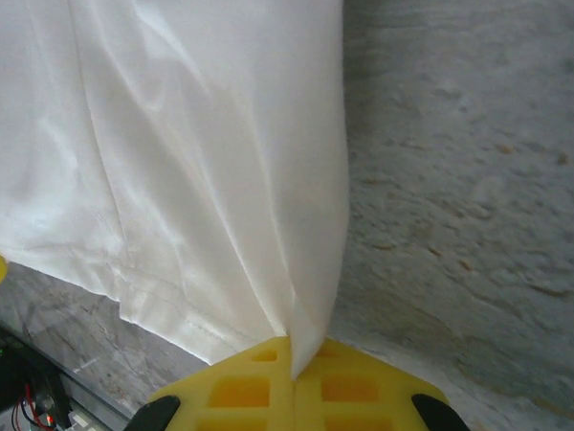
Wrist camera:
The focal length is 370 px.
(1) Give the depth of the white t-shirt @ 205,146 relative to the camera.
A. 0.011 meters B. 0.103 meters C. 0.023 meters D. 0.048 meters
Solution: B
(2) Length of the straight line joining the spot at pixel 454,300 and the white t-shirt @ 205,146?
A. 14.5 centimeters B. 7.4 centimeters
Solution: B
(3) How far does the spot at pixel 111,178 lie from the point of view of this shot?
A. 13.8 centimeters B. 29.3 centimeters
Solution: A
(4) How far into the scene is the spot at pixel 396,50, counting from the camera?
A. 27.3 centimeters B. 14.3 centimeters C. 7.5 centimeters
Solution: C
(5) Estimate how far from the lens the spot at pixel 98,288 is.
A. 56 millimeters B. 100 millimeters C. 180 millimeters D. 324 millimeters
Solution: C
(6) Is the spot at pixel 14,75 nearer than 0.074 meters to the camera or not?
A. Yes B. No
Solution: B
